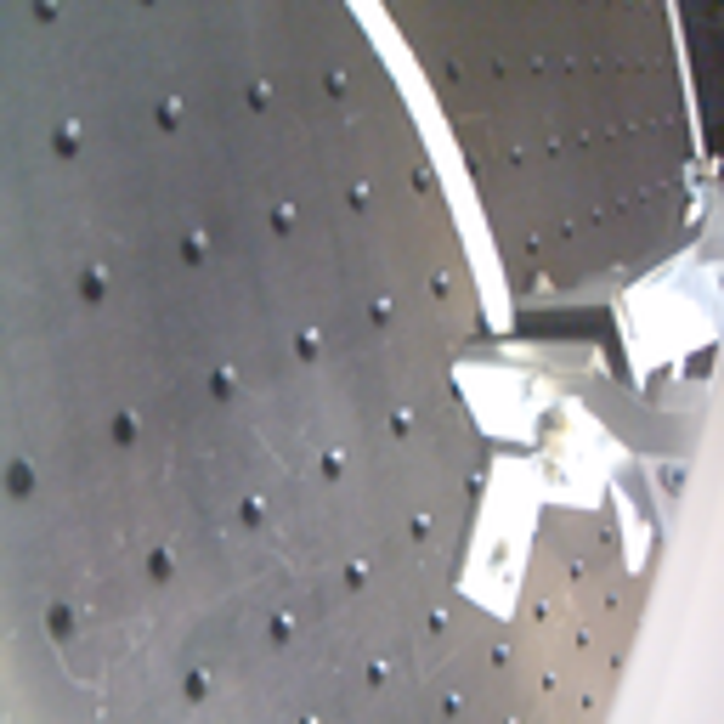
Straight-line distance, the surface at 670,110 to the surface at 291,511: 27.6 centimetres.
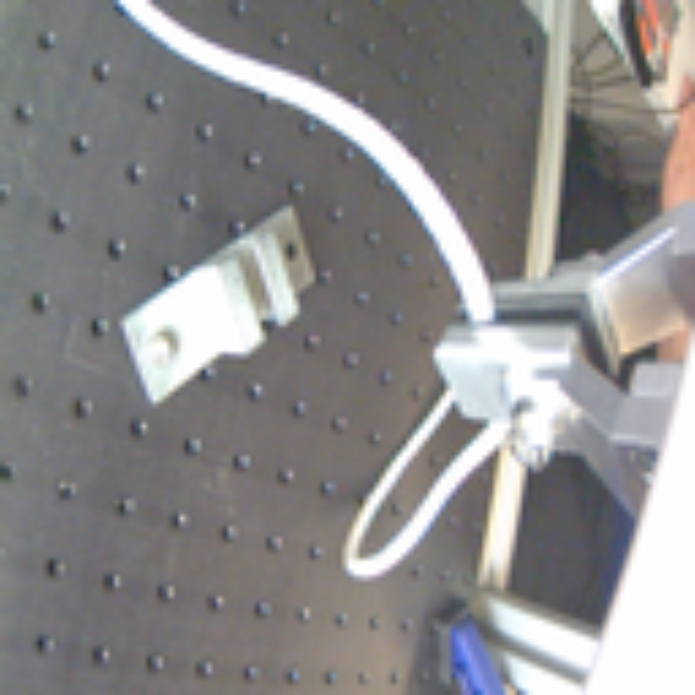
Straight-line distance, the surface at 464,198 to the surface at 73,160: 22.6 centimetres.
